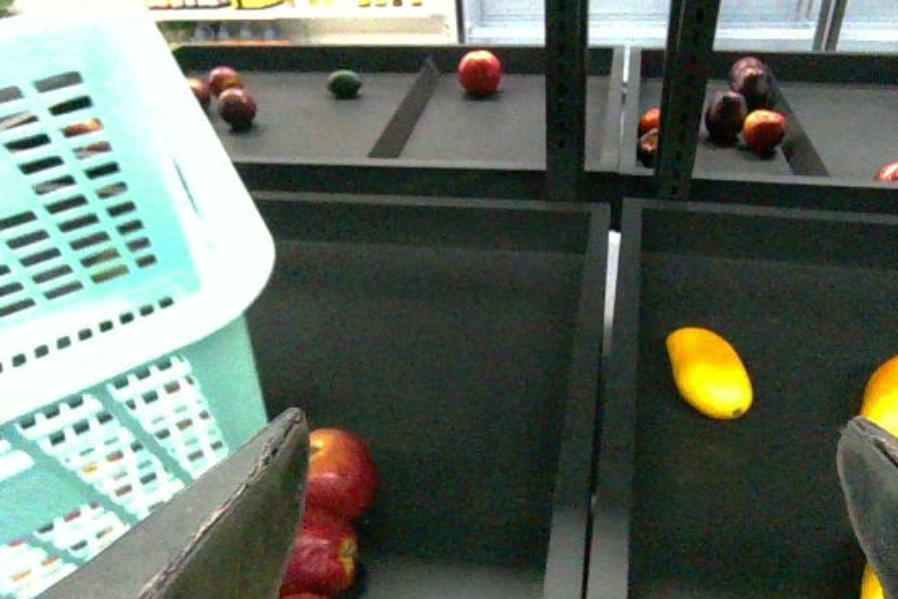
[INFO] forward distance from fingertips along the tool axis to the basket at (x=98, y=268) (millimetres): 295
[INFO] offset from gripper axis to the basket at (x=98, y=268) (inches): left 11.3 / down 5.0
